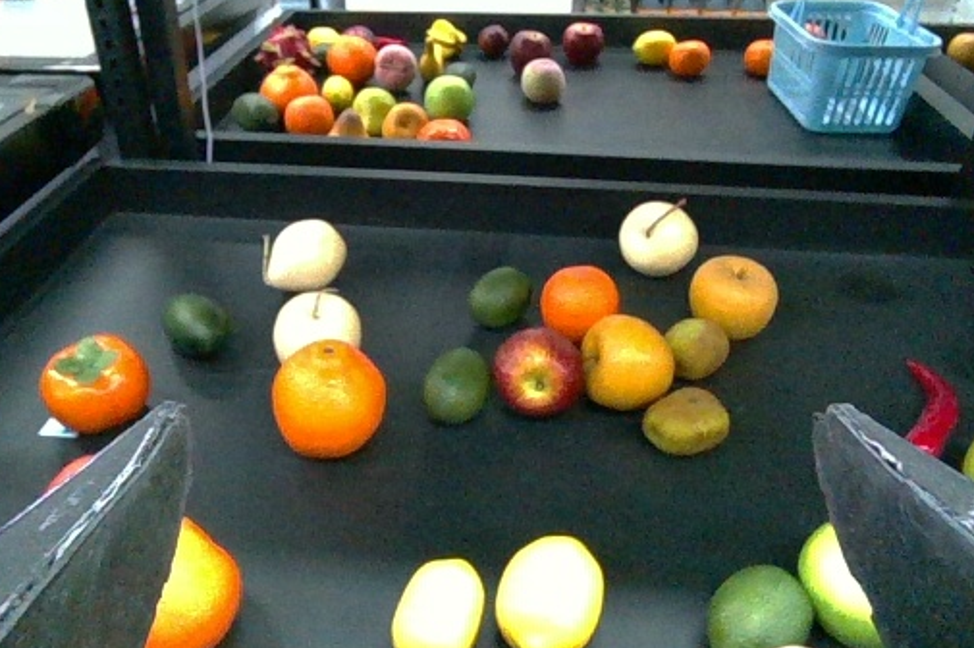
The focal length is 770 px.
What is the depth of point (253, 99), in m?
1.30
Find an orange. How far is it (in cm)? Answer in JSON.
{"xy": [328, 398], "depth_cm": 62.8}
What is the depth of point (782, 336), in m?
0.82
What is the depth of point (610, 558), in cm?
58.1
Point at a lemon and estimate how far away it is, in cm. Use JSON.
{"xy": [552, 600], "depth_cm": 49.8}
